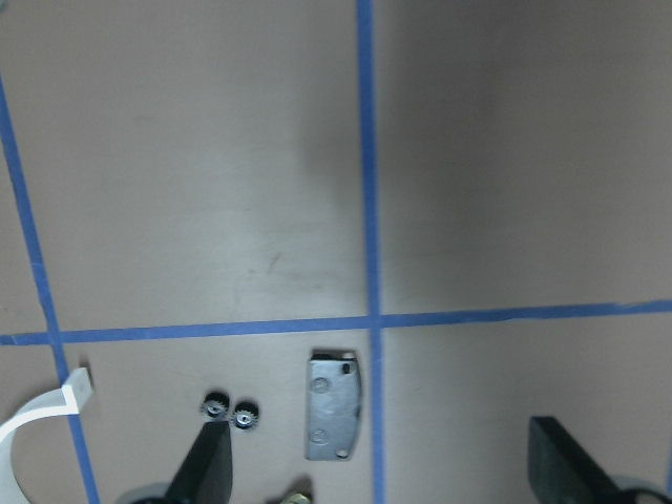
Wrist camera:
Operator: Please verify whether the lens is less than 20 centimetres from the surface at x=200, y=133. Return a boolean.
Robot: false
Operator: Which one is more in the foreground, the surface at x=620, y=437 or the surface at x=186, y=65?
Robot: the surface at x=186, y=65
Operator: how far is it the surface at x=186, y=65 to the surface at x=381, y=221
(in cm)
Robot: 16.3 centimetres
